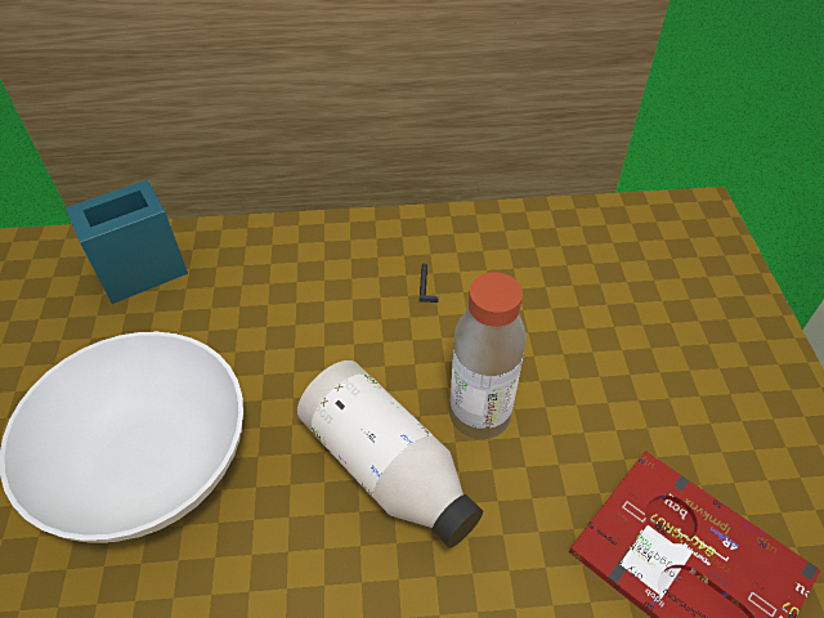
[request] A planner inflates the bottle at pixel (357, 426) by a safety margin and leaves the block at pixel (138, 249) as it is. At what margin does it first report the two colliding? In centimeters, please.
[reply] Approx. 19 centimeters
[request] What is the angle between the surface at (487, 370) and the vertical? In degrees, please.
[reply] Approx. 0°
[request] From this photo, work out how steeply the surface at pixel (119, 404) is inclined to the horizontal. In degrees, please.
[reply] Approx. 35°
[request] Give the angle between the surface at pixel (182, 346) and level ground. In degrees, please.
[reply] Approx. 73°
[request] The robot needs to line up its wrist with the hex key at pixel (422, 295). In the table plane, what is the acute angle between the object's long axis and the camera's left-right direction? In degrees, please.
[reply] Approx. 86°
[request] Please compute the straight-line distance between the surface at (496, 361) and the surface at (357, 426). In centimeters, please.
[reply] Approx. 10 centimeters
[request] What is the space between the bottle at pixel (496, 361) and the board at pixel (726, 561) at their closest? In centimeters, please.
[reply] Approx. 8 centimeters
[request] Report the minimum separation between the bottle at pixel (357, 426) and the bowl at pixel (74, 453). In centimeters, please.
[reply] Approx. 4 centimeters
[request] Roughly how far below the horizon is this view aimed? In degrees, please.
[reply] Approx. 51°
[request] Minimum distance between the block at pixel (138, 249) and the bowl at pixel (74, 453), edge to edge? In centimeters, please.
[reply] Approx. 8 centimeters
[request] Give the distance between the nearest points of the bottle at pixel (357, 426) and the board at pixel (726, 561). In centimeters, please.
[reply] Approx. 6 centimeters
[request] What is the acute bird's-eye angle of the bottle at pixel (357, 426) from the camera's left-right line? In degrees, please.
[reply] Approx. 48°
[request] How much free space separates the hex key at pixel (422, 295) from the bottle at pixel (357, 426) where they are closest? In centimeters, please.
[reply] Approx. 10 centimeters
